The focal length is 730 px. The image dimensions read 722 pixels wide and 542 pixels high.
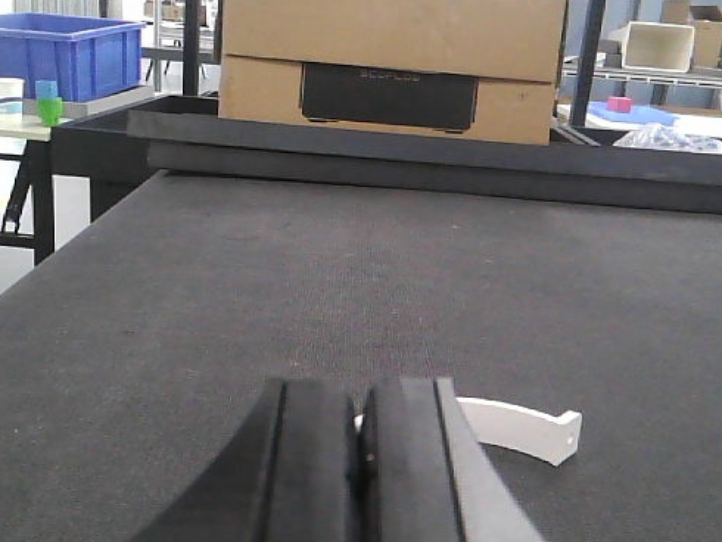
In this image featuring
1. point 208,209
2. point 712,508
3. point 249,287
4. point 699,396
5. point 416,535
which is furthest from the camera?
point 208,209

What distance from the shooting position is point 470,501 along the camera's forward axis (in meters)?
0.09

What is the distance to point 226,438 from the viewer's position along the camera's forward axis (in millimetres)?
424

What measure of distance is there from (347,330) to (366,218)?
0.31 m

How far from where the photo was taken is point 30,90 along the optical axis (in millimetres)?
1471

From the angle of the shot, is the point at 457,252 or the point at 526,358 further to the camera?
the point at 457,252

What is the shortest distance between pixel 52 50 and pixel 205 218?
0.89m

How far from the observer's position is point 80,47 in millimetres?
1488

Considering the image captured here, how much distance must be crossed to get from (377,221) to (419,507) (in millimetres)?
750

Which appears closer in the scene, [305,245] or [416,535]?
[416,535]

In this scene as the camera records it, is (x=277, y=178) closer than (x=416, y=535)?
No

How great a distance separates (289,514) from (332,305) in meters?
0.51

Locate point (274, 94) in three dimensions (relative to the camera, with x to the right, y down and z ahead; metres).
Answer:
(-0.116, -0.238, 0.966)

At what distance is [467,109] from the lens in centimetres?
98.1

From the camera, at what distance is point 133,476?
1.203 ft

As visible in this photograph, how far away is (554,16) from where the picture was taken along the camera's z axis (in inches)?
37.53

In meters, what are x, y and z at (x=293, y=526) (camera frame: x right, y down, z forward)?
(-0.007, 0.028, 0.081)

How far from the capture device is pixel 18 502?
34.4 centimetres

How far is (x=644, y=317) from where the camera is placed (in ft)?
2.02

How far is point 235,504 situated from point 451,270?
2.029 feet

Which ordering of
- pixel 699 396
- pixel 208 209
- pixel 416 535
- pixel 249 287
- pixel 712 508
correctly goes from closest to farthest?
pixel 416 535 < pixel 712 508 < pixel 699 396 < pixel 249 287 < pixel 208 209

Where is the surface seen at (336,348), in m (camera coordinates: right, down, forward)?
(-0.017, 0.054, 0.512)

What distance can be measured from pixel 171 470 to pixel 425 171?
679 millimetres
